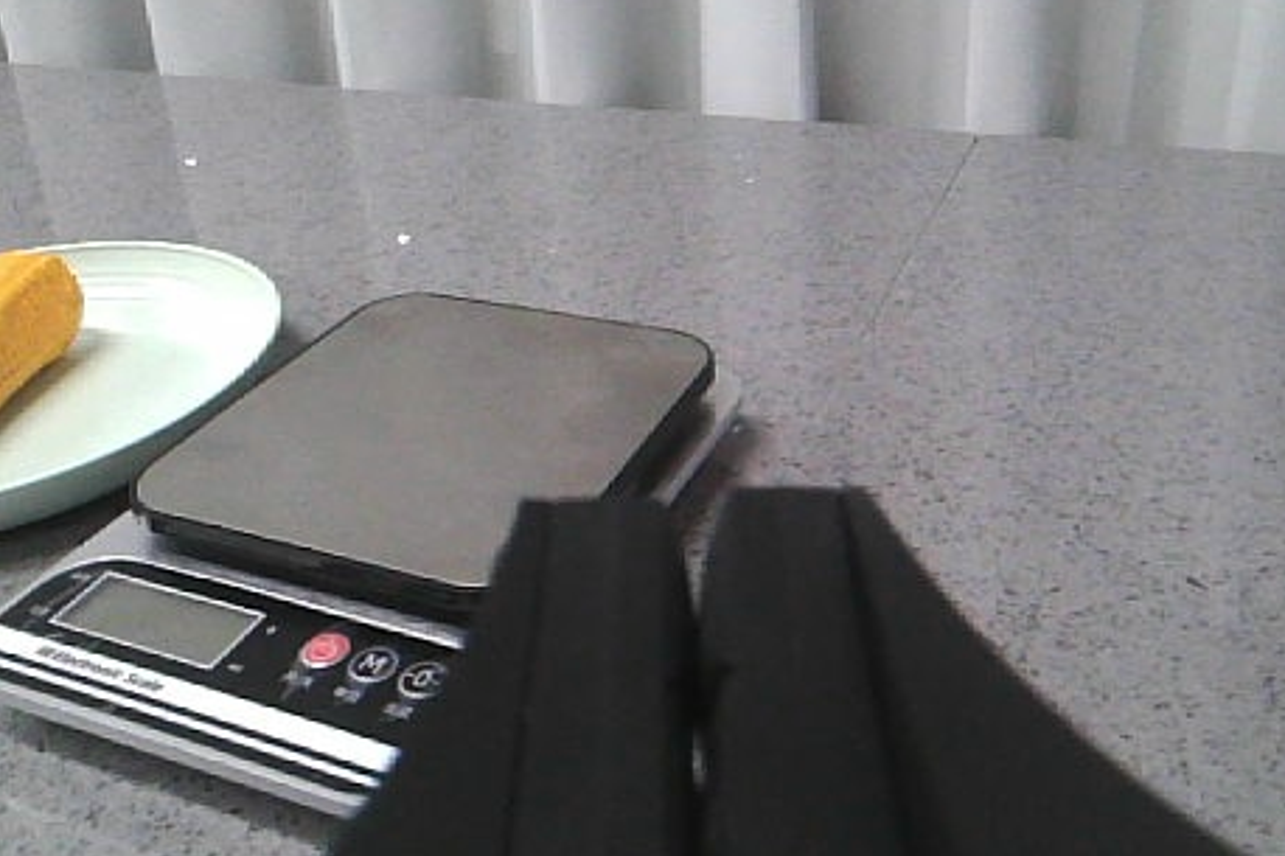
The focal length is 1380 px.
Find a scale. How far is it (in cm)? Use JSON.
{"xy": [256, 632], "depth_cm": 36.1}
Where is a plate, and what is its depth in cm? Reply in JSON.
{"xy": [180, 318], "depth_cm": 55.1}
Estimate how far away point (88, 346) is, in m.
0.541
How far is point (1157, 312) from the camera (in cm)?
53.3
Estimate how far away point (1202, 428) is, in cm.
45.9
